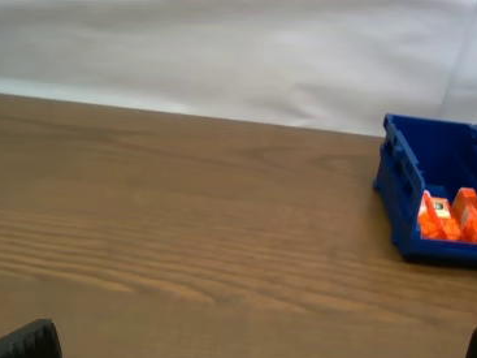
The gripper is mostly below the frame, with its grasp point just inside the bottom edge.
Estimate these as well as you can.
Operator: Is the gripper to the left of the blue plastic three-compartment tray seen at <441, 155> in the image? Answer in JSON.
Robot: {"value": true}
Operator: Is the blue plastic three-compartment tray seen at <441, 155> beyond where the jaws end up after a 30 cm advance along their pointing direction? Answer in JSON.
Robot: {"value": true}
